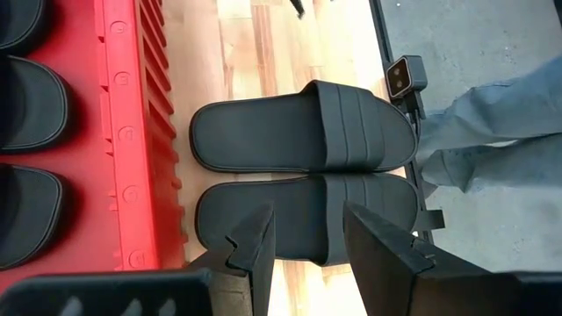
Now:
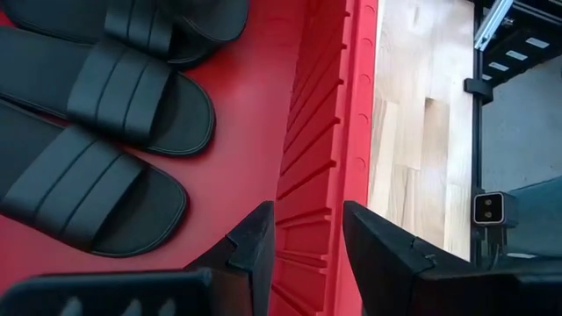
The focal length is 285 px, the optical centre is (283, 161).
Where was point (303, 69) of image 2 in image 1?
[144, 4]
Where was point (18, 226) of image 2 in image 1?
out of view
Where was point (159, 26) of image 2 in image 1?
out of view
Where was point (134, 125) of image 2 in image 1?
out of view
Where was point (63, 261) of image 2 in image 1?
out of view
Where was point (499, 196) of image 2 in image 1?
[403, 61]
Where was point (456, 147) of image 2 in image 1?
[355, 31]
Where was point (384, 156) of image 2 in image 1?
[279, 67]
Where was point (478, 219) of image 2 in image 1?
[393, 93]
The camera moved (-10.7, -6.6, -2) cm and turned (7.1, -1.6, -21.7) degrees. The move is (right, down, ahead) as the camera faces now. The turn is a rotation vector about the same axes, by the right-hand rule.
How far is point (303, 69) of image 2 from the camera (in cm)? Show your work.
Same point in image 1: (144, 4)
Lens distortion: small
Corrected for the turn = (144, 4) rotated by (-7.1, 1.6, 21.7) degrees = (218, 13)
Shift in x = 218 − 303 = -85 px
Pixels from centre = 218 − 283 = -65 px
Depth = (focal length × move right − pixels from centre × move ahead) ÷ shift = (285 × (-10.7) − (-65) × (-2)) ÷ (-85) = (-3049.5 − 130) ÷ (-85) = -3179.5 ÷ (-85) = 37.4 cm
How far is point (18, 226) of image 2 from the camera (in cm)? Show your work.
Same point in image 1: out of view, so can't triangulate
Estimated depth ≈ 30.3 cm
